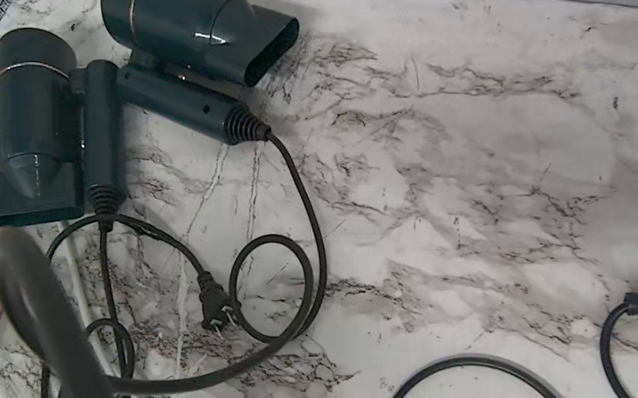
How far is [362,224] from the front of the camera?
365 mm

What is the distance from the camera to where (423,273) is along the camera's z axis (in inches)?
13.34

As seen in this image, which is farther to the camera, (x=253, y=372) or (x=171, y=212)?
(x=171, y=212)

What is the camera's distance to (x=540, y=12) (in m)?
0.400

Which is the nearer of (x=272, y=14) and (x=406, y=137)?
(x=406, y=137)

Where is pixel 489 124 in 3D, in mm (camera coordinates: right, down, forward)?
(114, -44, 372)

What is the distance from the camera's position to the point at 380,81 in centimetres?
41.3

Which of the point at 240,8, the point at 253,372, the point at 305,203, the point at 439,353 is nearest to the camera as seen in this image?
the point at 439,353

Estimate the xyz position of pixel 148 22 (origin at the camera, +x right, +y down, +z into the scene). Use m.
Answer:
(-0.135, -0.126, 0.429)

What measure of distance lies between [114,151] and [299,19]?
0.184 metres

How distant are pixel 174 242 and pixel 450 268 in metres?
0.206

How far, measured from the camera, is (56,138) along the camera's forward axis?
42.6 centimetres

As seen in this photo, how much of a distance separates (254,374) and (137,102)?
24.3 cm

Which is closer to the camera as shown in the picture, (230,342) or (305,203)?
(230,342)

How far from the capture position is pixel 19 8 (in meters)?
0.595

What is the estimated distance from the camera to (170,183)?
0.429 metres

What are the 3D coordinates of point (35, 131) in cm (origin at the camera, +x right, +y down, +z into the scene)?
(-22.8, -4.8, 42.0)

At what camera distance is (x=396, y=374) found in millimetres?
315

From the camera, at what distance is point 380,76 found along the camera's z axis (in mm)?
414

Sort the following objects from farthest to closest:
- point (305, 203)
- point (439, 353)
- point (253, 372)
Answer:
1. point (305, 203)
2. point (253, 372)
3. point (439, 353)

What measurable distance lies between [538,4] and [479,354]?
23.9cm

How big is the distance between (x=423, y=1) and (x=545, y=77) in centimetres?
11.3

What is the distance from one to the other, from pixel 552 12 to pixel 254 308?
0.283m
